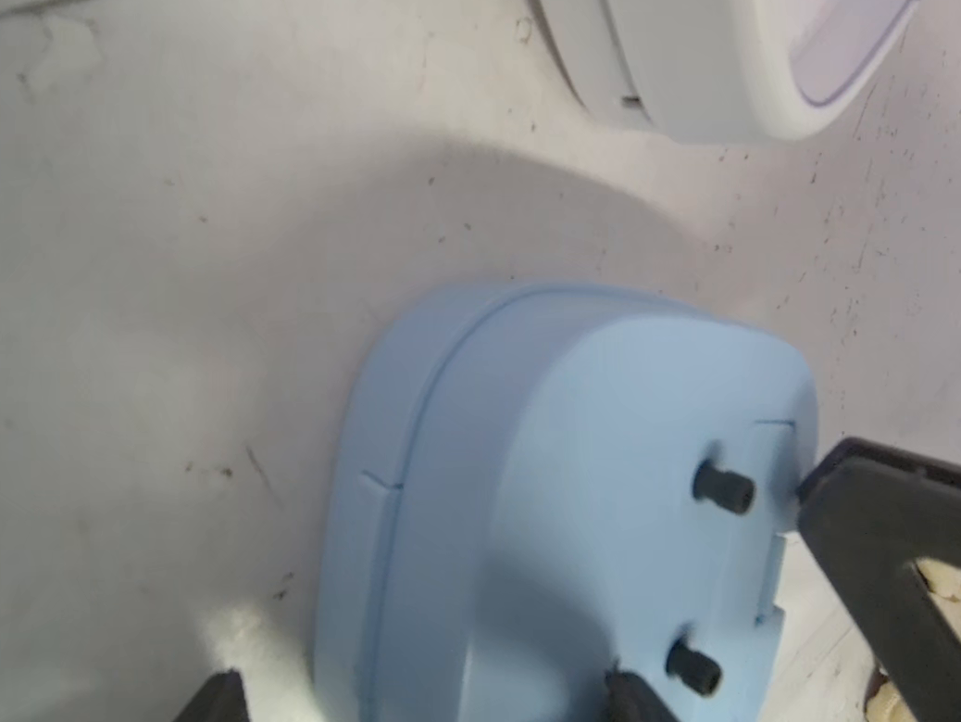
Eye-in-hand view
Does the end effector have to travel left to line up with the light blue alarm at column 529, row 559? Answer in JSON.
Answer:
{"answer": false}
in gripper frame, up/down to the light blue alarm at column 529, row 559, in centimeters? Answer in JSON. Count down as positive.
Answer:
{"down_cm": -2.9}
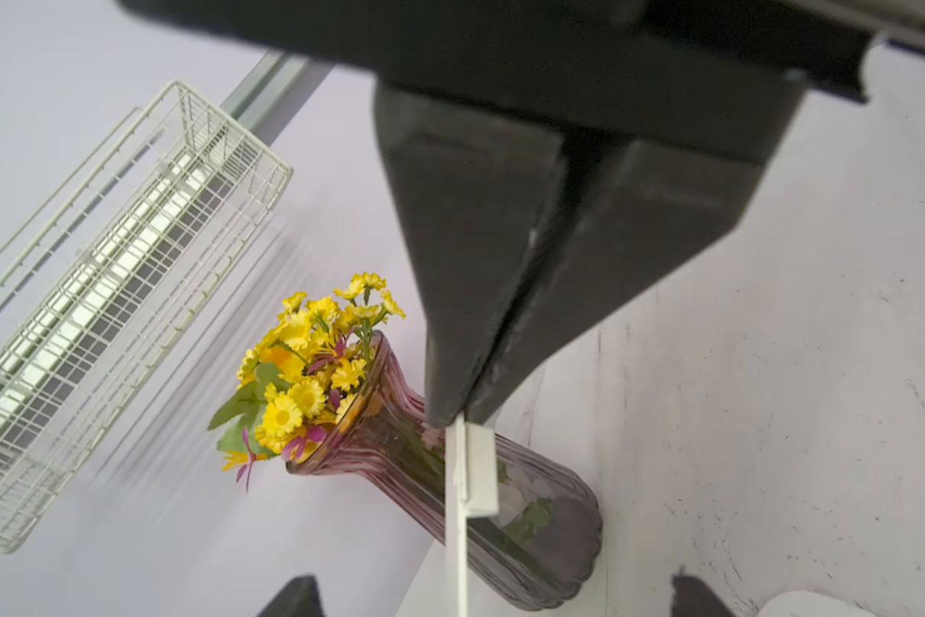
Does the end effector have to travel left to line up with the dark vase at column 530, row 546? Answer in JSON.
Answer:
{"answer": false}
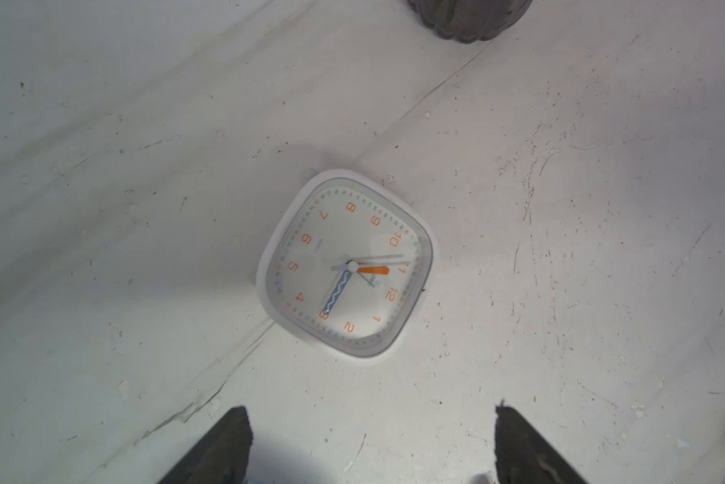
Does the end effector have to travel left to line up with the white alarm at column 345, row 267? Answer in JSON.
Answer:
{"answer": true}
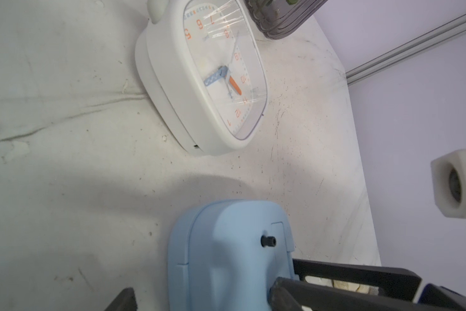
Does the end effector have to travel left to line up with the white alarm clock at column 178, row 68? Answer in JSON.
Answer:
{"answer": true}
